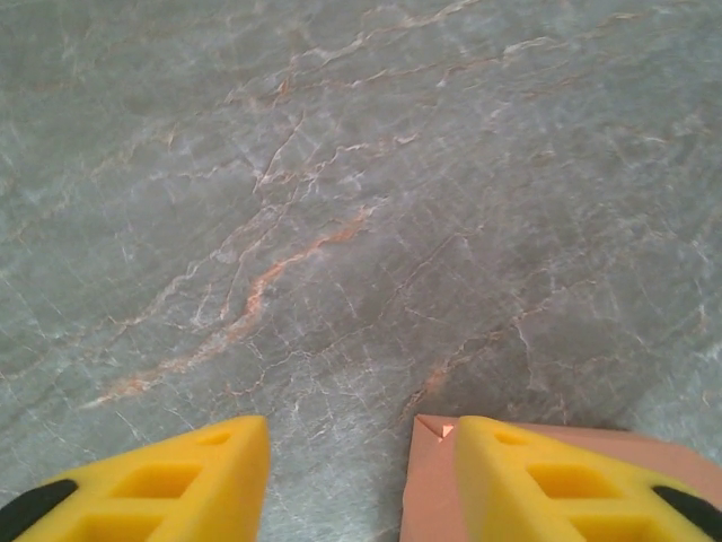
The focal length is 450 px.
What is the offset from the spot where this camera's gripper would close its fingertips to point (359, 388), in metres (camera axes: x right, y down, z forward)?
(0.001, 0.031, 0.156)

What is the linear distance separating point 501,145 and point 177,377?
23.2 cm

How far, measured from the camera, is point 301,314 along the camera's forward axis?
0.806 ft

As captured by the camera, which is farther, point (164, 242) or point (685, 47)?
point (685, 47)

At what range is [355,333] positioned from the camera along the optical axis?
0.824 feet

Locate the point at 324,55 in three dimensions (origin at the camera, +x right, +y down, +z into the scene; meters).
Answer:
(-0.018, -0.125, 0.255)

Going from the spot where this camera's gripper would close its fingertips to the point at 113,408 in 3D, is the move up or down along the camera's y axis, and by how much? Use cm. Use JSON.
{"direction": "down", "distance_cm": 3.5}

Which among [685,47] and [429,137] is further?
[685,47]

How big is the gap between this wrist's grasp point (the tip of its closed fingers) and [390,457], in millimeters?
174

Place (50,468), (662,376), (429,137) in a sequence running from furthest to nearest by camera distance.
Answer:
(662,376) → (429,137) → (50,468)

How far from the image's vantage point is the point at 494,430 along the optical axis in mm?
82

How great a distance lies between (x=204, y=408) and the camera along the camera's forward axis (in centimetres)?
23.3

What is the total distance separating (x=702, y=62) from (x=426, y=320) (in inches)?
10.73

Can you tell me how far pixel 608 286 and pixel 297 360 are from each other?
0.205 meters

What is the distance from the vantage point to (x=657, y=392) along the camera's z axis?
29.0 cm

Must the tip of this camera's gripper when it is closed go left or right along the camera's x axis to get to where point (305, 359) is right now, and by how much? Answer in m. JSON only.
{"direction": "left", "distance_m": 0.029}

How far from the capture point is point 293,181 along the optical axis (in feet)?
0.814

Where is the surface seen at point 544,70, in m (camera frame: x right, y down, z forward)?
(0.122, -0.130, 0.284)

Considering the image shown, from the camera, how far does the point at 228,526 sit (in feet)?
0.229

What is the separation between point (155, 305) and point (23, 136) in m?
0.107

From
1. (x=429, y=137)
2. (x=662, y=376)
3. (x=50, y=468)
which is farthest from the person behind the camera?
(x=662, y=376)

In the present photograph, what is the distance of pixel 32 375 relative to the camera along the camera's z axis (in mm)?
217

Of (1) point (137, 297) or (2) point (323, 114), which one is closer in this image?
(1) point (137, 297)

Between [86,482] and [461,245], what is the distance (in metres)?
0.232

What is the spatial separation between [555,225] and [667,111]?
0.398 feet

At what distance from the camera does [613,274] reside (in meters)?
0.287

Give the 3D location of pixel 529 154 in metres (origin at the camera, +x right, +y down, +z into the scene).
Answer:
(0.110, -0.074, 0.279)
